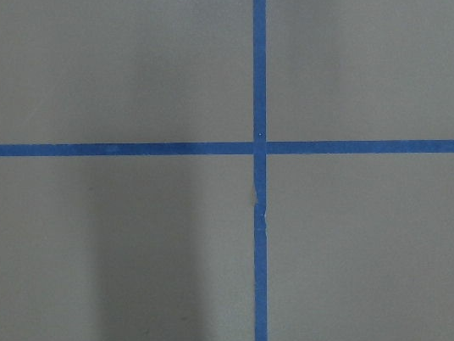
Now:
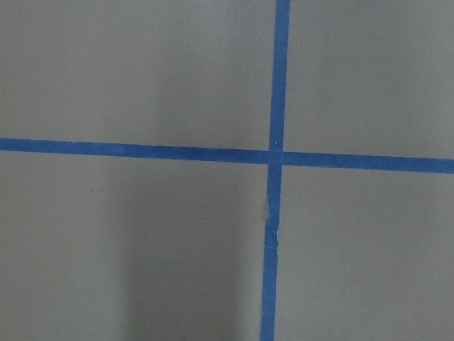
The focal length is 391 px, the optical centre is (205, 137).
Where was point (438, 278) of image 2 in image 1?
[407, 245]
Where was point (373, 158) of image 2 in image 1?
[347, 143]
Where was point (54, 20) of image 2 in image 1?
[41, 28]
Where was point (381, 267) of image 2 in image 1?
[358, 239]
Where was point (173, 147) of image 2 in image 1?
[164, 143]
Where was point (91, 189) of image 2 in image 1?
[89, 188]
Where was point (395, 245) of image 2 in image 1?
[369, 219]
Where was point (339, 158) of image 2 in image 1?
[316, 144]
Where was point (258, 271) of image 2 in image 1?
[250, 252]
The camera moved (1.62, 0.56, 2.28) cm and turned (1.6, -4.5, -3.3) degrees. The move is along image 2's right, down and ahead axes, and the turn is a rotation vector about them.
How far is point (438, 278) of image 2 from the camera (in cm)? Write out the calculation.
Match in image 1: (407, 245)
Lens distortion: small
With the camera's turn undone = (407, 245) rotated by (-1.6, 4.5, 3.3) degrees = (442, 275)
Disparity in x = 442 − 438 = 4 px, too small to triangulate
Depth ≈ 27.5 cm
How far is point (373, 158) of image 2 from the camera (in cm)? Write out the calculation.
Match in image 1: (347, 143)
Lens distortion: small
With the camera's turn undone = (347, 143) rotated by (-1.6, 4.5, 3.3) degrees = (382, 164)
Disparity in x = 382 − 373 = 9 px, too small to triangulate
Depth ≈ 28.1 cm
